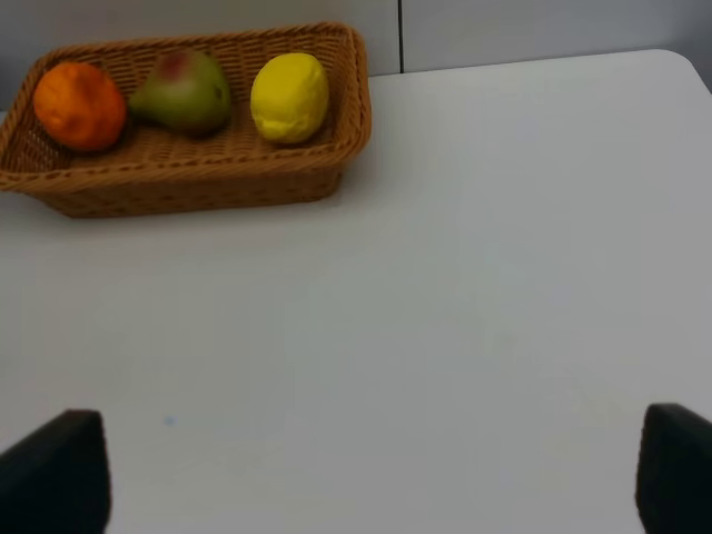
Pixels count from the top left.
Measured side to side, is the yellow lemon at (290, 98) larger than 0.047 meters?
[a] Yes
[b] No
a
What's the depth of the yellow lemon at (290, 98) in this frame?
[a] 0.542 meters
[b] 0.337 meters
a
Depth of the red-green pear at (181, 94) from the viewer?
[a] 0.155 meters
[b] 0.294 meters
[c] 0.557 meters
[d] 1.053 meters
c
